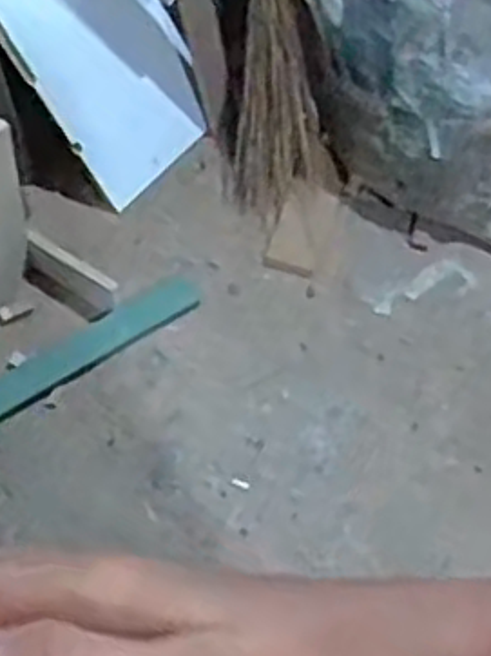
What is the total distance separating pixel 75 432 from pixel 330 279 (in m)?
0.493

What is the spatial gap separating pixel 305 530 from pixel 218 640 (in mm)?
1345

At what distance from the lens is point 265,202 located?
1.855m

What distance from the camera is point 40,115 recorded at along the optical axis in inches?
70.23

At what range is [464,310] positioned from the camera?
175.0 cm

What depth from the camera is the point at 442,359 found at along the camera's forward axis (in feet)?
5.641

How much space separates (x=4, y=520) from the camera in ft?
5.066

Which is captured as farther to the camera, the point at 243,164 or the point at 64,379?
the point at 243,164

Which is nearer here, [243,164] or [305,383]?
[305,383]

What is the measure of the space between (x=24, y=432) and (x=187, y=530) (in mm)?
292

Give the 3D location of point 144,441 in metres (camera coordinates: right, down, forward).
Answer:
(-0.153, 0.169, 1.622)

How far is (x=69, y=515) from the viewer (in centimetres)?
155.2

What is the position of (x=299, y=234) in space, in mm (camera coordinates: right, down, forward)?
(93, -160, 1830)

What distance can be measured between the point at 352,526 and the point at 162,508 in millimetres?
276

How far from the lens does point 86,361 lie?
1690 mm

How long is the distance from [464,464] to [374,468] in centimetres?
13.5

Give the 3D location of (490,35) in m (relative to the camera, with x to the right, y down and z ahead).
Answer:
(0.376, -0.450, 1.634)

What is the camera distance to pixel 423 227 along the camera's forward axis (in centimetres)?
181.8

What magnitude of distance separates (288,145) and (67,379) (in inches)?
21.91

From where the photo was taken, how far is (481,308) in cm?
175.0
